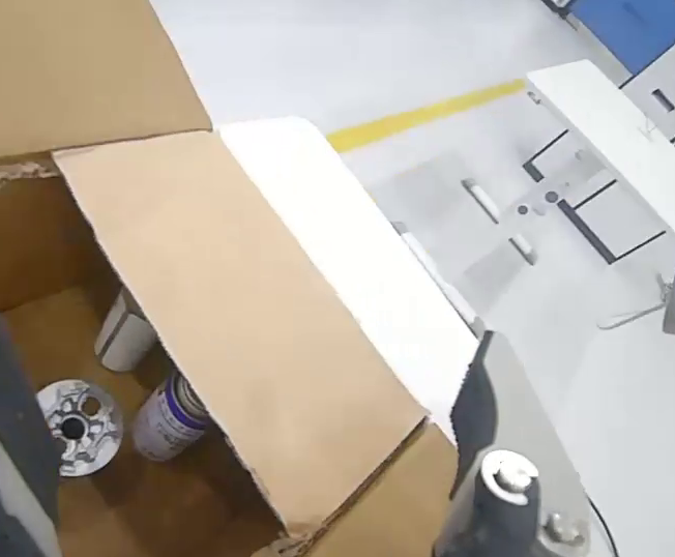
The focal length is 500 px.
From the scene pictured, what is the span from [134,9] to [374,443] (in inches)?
12.21

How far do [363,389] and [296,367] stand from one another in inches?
1.81

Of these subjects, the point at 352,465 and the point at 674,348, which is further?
the point at 674,348

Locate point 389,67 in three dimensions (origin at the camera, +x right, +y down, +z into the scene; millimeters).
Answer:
(258, -1085, 2712)

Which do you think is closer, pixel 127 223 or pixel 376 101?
pixel 127 223

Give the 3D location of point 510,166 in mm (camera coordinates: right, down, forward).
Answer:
(924, -606, 2955)

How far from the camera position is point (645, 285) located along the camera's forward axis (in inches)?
125.75

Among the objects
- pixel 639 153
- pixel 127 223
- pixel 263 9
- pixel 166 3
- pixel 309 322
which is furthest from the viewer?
pixel 263 9

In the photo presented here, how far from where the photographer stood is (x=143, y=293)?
0.239 meters

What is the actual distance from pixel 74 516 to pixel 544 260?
8.422ft

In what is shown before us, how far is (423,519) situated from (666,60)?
9.473ft

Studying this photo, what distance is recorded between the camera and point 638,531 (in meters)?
1.838

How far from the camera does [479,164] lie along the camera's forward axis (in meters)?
2.732

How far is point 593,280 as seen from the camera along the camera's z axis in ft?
9.112

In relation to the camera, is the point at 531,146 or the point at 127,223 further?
the point at 531,146

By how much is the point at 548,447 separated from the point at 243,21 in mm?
2324

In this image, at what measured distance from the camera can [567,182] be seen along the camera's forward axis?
154.5 cm

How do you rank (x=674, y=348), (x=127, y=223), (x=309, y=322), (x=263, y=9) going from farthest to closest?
(x=674, y=348) → (x=263, y=9) → (x=309, y=322) → (x=127, y=223)

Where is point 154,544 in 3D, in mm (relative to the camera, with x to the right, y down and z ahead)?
(-120, 180, 305)

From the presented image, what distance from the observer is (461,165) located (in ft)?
8.519

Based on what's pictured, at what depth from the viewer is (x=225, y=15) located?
2.031m

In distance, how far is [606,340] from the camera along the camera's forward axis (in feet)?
8.159

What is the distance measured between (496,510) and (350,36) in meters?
2.836
